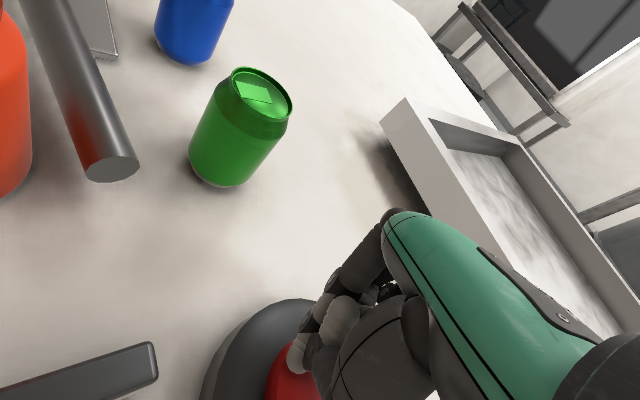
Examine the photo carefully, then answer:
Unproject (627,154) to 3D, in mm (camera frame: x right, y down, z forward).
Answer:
(4736, -701, 4653)

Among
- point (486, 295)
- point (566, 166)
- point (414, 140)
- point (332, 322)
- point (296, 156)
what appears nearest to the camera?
point (486, 295)

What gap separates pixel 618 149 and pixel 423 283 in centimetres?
659.9

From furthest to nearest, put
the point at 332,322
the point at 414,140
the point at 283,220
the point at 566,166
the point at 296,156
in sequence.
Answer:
the point at 566,166 → the point at 414,140 → the point at 296,156 → the point at 283,220 → the point at 332,322

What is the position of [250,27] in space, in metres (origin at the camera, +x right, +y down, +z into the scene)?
(-0.094, -0.232, 0.407)

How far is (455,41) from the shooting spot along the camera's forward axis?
5.973 m

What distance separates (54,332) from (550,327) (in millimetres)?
198

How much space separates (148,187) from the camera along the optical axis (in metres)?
0.208

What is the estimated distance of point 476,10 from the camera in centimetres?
287.1

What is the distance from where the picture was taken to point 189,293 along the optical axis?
0.189m

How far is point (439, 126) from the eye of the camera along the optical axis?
45.2cm

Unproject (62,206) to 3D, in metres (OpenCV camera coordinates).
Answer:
(-0.147, 0.004, 0.173)

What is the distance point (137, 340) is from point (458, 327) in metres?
0.163

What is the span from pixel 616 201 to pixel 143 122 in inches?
115.04

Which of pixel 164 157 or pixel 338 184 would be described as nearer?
pixel 164 157

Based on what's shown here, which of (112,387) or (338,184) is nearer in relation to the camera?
(112,387)

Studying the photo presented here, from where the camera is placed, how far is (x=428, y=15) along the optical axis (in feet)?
16.724

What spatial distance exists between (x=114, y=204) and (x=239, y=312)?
0.344 ft

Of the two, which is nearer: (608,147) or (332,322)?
(332,322)

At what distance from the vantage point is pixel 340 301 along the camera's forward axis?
0.473 feet

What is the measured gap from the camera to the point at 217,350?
0.590ft

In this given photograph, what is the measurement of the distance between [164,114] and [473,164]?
554 millimetres

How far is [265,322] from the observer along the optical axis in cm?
18.0
